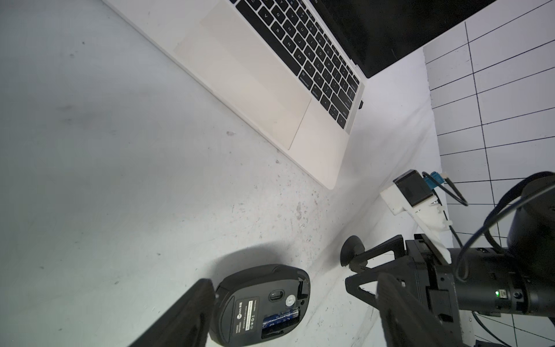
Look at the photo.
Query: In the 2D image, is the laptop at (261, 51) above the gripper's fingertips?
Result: Yes.
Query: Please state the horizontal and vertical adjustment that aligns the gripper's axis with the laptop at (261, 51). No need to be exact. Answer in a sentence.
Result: The gripper should go 3 centimeters to the left and 10 centimeters up.
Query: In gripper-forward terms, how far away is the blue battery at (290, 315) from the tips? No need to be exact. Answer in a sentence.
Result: Projected onto the approach axis, the distance from the fingertips to the blue battery at (290, 315) comes to 5 centimeters.
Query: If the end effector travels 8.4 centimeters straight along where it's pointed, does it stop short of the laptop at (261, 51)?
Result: Yes
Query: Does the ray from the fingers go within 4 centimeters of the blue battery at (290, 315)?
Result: No
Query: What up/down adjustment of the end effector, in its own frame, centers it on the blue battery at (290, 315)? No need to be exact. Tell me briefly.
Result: It's 11 centimeters down.
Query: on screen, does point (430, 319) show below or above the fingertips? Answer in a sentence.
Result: Point (430, 319) appears below the fingertips in the image.
